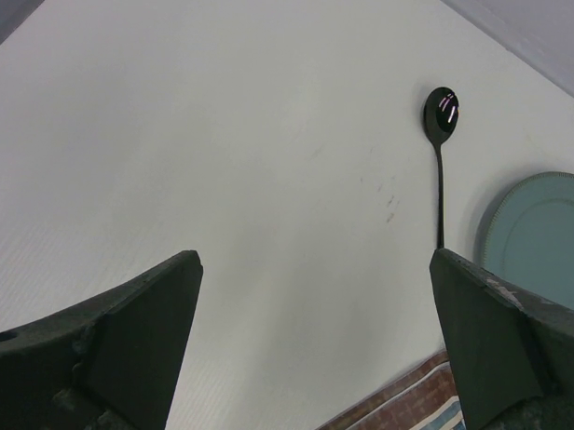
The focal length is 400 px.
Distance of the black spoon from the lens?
roughly 0.385 metres
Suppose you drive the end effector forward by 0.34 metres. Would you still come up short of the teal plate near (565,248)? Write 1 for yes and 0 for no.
0
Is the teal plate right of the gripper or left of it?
right
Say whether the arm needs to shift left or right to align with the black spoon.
right
